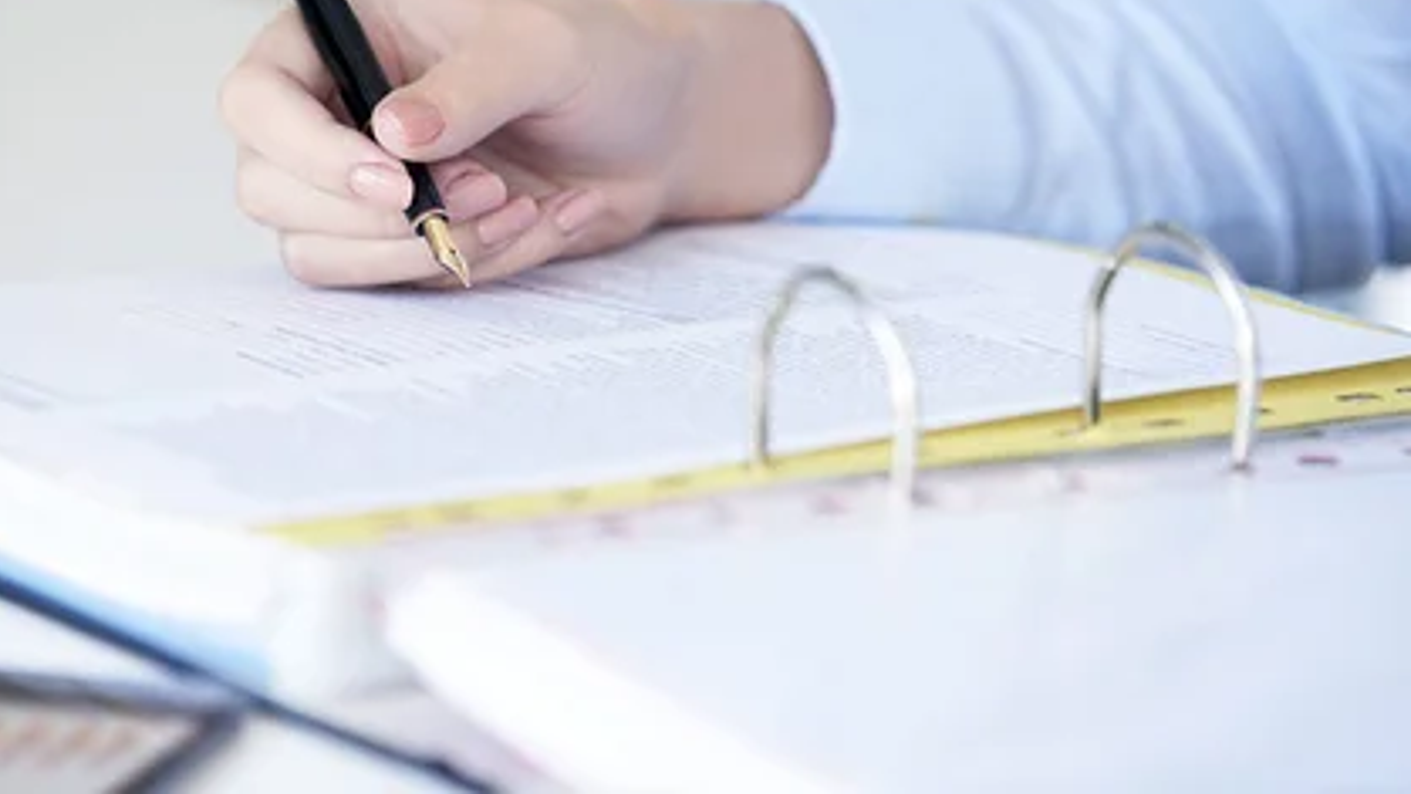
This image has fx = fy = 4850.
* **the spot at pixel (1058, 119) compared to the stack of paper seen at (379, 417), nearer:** stack of paper seen at (379, 417)
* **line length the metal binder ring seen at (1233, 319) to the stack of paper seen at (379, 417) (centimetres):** 17.6
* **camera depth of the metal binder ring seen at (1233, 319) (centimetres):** 97.8
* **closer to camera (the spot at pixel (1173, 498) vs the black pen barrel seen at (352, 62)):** spot at pixel (1173, 498)
